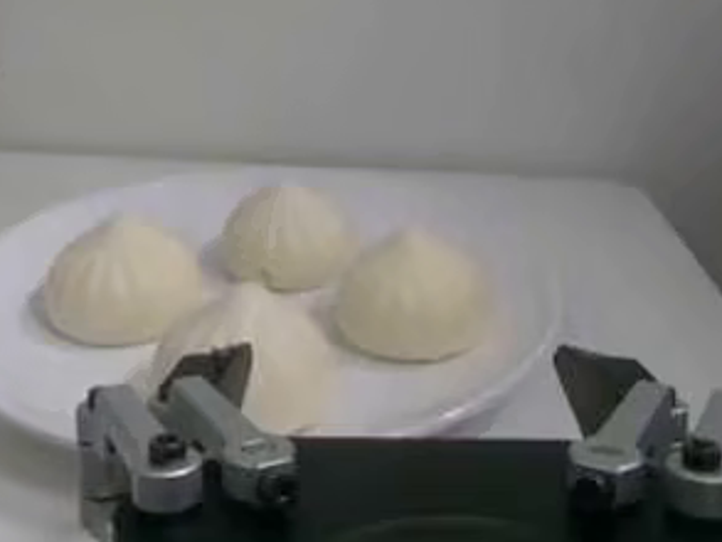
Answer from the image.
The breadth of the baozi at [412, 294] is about 7.6 cm.
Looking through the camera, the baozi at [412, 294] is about 38.4 cm away.
